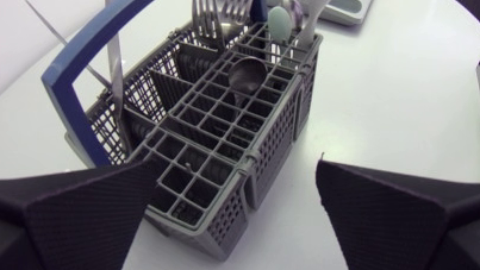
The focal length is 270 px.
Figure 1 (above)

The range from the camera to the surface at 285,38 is 0.24 m.
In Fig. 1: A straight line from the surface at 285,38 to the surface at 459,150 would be 0.28 m long.
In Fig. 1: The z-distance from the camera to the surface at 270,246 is 0.25 m.
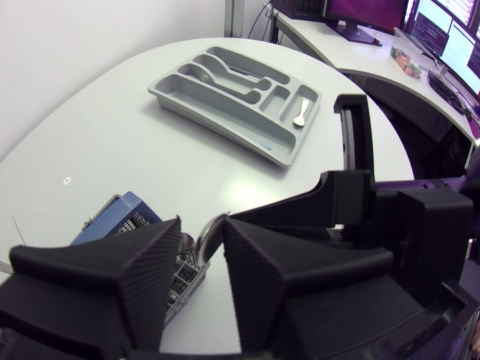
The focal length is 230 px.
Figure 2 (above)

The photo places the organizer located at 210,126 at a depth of 0.47 m.
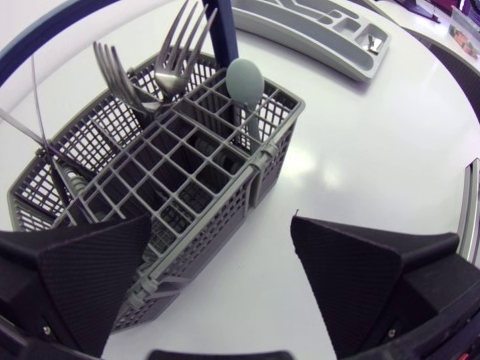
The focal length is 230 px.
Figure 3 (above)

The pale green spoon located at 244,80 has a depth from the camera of 0.13 m.
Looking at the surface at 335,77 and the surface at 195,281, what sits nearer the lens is the surface at 195,281.
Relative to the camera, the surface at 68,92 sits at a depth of 0.34 m.
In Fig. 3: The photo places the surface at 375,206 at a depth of 0.24 m.
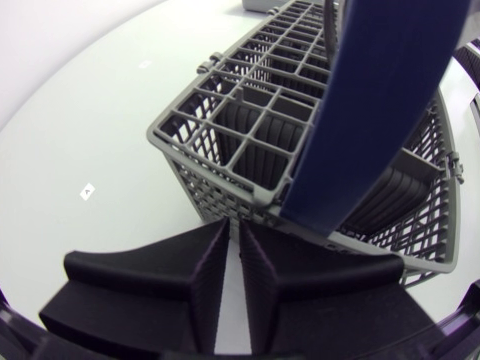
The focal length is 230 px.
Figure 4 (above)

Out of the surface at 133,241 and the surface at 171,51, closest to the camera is the surface at 133,241.
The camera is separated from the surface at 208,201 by 0.12 m.
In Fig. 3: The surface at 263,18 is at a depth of 0.34 m.
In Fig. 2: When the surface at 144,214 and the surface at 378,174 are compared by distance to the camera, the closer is the surface at 144,214.
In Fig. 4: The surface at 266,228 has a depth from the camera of 0.08 m.
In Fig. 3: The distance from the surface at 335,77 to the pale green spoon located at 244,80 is 0.29 m.
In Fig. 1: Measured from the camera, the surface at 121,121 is 0.22 m away.
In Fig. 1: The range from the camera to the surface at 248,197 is 0.22 m.
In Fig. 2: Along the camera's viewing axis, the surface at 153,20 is 0.64 m out.
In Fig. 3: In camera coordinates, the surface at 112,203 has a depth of 0.12 m.
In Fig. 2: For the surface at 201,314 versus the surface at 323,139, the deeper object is the surface at 323,139.
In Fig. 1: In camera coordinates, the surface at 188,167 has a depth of 0.18 m.
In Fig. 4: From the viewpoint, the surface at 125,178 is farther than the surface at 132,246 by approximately 0.03 m.
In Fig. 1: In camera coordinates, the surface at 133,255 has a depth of 0.25 m.
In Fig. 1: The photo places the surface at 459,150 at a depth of 0.28 m.
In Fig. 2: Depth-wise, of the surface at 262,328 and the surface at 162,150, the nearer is the surface at 262,328.
